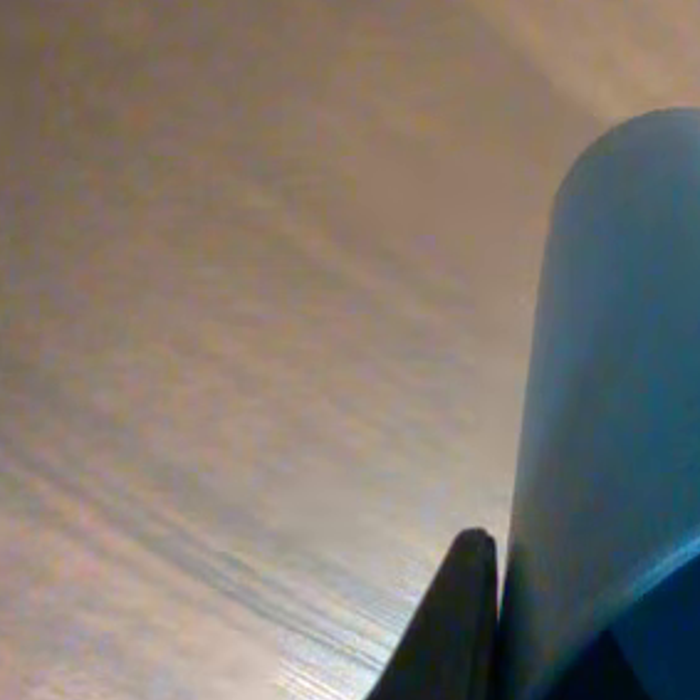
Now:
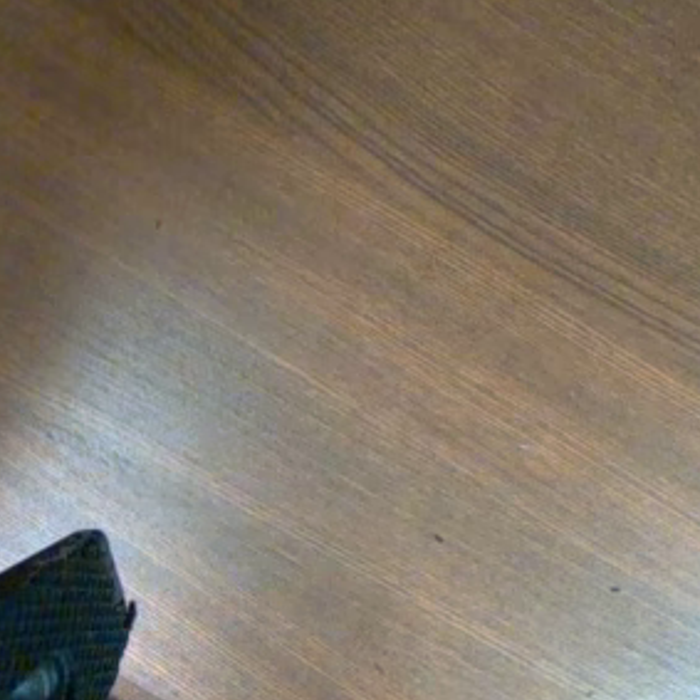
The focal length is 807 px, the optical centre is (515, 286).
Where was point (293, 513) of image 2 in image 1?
out of view
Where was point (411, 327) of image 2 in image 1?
[121, 697]
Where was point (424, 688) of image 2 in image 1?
out of view
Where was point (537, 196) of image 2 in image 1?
[291, 548]
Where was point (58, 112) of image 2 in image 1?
out of view
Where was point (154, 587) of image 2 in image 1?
out of view
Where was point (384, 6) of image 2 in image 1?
[126, 326]
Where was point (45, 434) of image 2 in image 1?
out of view
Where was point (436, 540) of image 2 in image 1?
out of view
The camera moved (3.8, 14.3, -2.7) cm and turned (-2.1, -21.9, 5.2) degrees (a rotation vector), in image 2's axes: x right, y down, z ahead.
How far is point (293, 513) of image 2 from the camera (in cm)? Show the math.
Same point in image 1: out of view, so can't triangulate
Depth ~ 40.7 cm
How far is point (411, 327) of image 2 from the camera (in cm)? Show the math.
Same point in image 1: (121, 697)
Lens distortion: small
With the camera's turn undone = (121, 697) rotated by (2.1, 21.9, -5.2) degrees = (492, 642)
Disparity in y = 642 - 327 = 315 px
Pixels from centre = 642 - 286 = 356 px
Depth = (focal length * move down - pixels from centre * move ahead) / disparity = (807 * 14.3 - 356 * (-2.7)) / 315 = (11540.1 - (-961.2)) / 315 = 12501.3 / 315 = 39.7 cm
